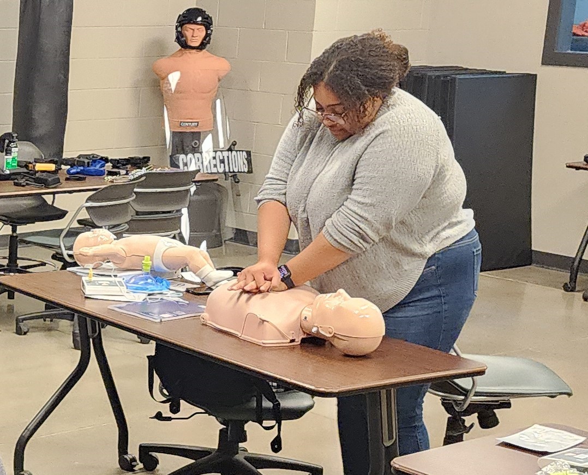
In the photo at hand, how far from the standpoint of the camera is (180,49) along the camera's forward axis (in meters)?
7.00

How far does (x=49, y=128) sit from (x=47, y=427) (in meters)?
2.77

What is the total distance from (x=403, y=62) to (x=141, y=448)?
1.62m

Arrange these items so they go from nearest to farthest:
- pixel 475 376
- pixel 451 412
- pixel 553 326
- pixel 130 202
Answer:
pixel 475 376 → pixel 451 412 → pixel 130 202 → pixel 553 326

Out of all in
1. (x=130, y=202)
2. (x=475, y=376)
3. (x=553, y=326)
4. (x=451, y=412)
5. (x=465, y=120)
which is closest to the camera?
(x=475, y=376)

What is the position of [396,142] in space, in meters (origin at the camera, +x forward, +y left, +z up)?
(2.50, -0.24, 0.23)

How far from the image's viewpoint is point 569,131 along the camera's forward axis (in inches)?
277

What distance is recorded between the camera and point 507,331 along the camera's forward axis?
551cm

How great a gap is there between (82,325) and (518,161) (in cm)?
456

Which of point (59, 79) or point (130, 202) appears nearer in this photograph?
point (130, 202)

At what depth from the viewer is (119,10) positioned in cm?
712

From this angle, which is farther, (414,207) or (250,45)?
(250,45)

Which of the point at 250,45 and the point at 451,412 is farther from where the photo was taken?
the point at 250,45

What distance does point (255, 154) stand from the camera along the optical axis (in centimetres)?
746

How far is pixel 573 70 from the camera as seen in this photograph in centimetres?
699

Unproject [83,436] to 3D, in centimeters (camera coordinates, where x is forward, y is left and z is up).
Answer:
(376, 76, -72)

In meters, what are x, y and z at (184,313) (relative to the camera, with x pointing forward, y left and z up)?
(2.71, 0.28, -0.20)

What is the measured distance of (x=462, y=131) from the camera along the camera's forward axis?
6828mm

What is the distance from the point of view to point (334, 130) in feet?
8.55

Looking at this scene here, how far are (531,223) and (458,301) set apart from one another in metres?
4.80

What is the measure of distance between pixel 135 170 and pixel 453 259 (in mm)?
2918

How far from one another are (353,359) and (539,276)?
4811 millimetres

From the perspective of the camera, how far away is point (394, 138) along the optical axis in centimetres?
250
